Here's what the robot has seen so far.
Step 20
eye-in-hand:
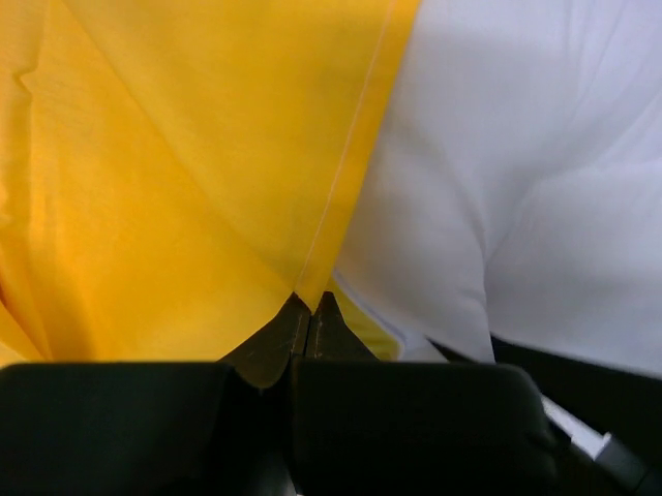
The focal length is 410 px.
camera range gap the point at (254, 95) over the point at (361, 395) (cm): 13.0
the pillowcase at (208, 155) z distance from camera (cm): 16.8
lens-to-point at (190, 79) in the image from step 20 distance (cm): 16.2
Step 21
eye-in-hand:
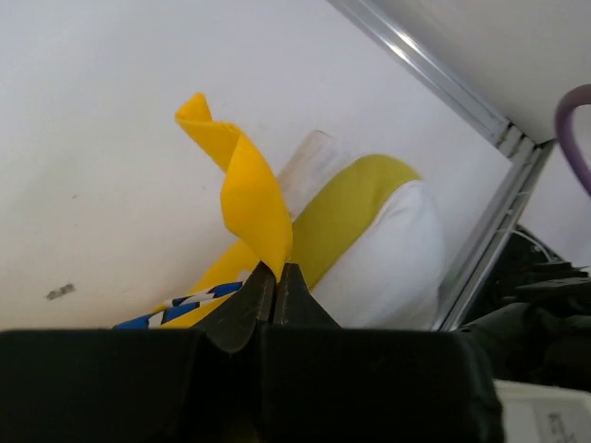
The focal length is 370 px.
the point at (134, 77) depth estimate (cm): 48.6
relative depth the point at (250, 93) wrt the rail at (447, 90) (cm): -9.2
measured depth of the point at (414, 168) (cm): 55.8
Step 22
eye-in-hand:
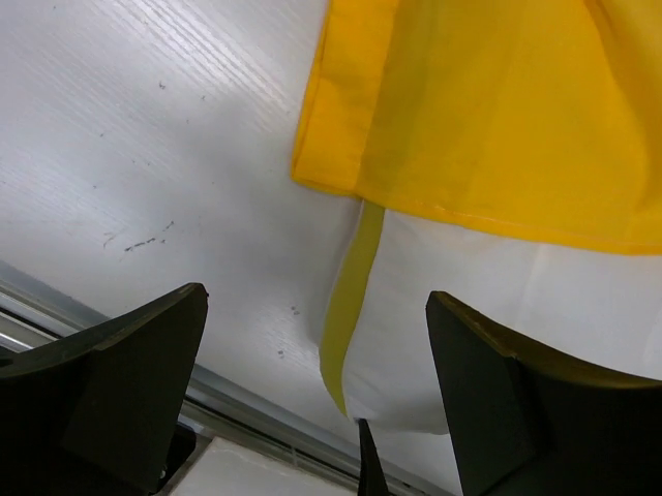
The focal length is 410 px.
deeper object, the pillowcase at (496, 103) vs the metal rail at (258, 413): metal rail
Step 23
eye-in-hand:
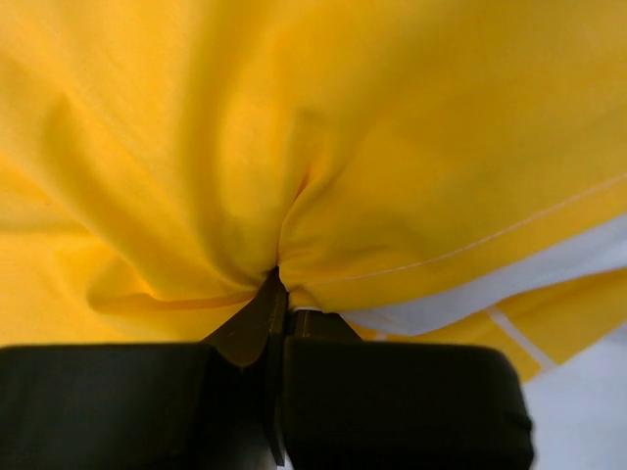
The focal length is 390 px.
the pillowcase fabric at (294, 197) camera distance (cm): 13.1
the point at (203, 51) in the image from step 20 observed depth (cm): 15.8
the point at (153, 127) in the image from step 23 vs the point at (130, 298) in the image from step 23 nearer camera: point at (153, 127) in the image from step 23
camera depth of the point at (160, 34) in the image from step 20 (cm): 15.8
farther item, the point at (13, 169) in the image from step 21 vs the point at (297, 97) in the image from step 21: point at (297, 97) in the image from step 21
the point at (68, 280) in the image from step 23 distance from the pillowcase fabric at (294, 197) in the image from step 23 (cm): 10.0
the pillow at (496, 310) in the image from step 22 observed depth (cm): 26.3
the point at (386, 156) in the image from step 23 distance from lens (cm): 12.8
